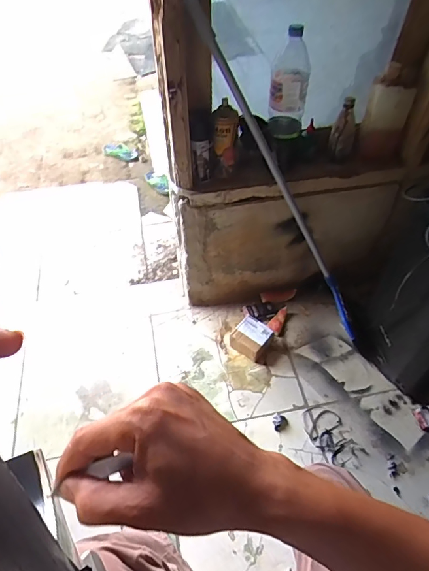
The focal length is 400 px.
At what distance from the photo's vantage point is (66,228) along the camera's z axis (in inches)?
64.44

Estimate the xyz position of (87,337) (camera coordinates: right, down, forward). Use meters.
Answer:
(-0.405, 0.166, 1.280)

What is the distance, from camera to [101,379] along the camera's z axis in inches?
46.65

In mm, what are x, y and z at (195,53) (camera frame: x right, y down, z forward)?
(-38, -474, 819)

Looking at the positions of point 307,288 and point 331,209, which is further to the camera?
point 307,288

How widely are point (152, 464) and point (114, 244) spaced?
4.657ft

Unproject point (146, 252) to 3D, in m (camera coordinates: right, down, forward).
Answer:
(-0.263, -0.127, 1.546)

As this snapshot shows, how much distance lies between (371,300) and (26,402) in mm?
1045

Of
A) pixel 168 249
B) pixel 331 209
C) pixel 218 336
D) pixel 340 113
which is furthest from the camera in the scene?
pixel 168 249

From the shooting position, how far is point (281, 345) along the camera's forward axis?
4.074 ft

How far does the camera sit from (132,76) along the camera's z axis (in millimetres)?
2523

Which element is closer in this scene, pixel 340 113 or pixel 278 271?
pixel 340 113

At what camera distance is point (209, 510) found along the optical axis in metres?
0.232

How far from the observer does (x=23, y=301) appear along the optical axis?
1406mm

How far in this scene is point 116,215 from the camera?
1672mm

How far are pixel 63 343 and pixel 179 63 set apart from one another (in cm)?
87.9

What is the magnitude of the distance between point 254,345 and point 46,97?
2.055m

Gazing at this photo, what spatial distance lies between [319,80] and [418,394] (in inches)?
34.17

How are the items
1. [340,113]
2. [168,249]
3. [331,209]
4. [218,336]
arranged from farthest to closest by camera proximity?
1. [168,249]
2. [218,336]
3. [331,209]
4. [340,113]

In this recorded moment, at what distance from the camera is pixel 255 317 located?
4.033ft

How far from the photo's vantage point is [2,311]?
1.373 meters

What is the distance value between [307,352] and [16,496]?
111.8cm
